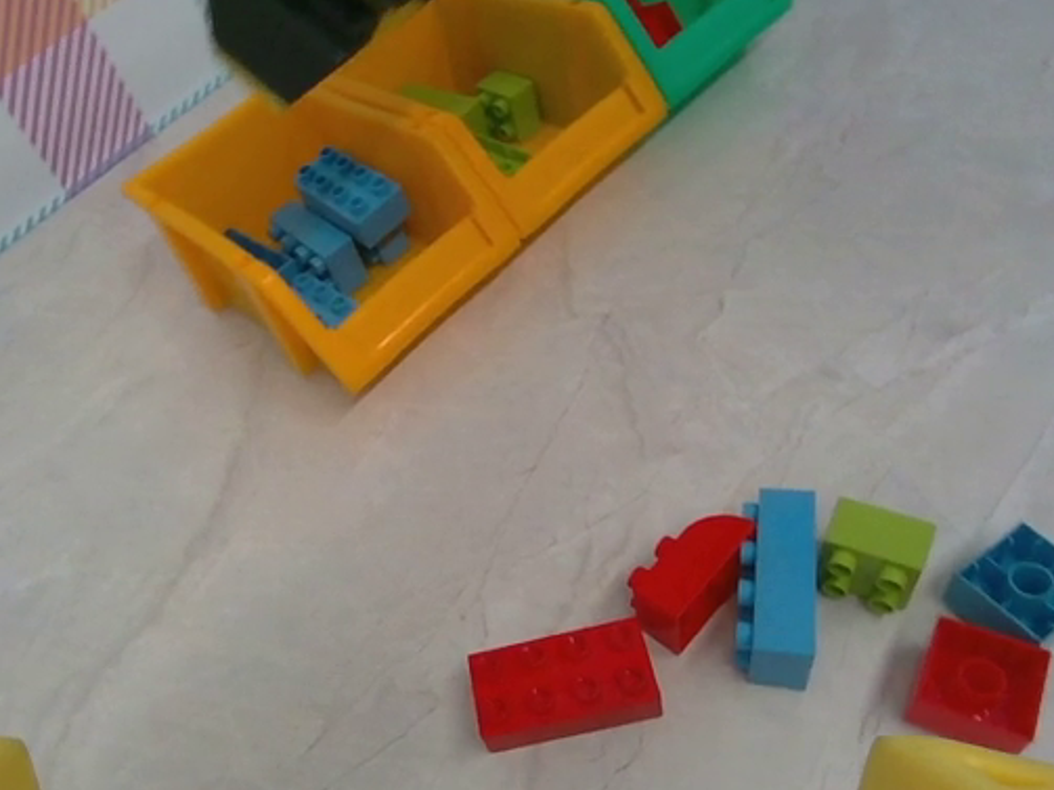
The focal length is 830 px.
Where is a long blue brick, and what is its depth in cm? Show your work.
Pixel: (776, 598)
Edges: (774, 683), (783, 490)
Apparent size = √((783 - 774)² + (683 - 490)²) = 193 px
Physical size ≈ 6.8 cm
Depth = focal length · physical size / apparent size = 830 · 6.8 / 193 = 29.2 cm
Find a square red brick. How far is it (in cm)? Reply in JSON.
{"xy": [981, 677], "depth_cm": 25.2}
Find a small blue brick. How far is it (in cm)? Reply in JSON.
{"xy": [1023, 587], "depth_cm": 27.3}
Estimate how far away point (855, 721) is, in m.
0.274
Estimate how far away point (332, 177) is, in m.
0.445
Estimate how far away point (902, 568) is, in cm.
27.2
